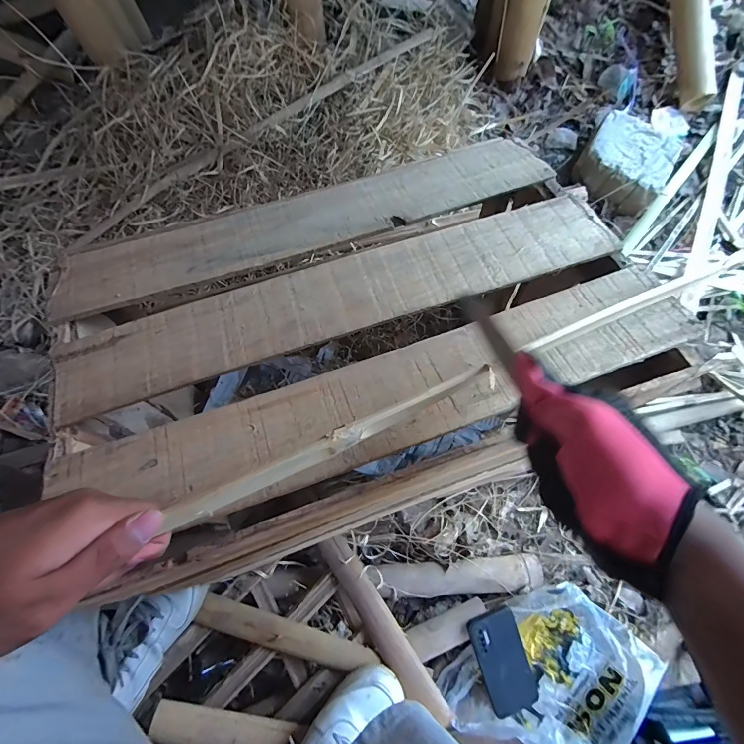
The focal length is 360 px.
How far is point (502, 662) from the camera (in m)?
0.566
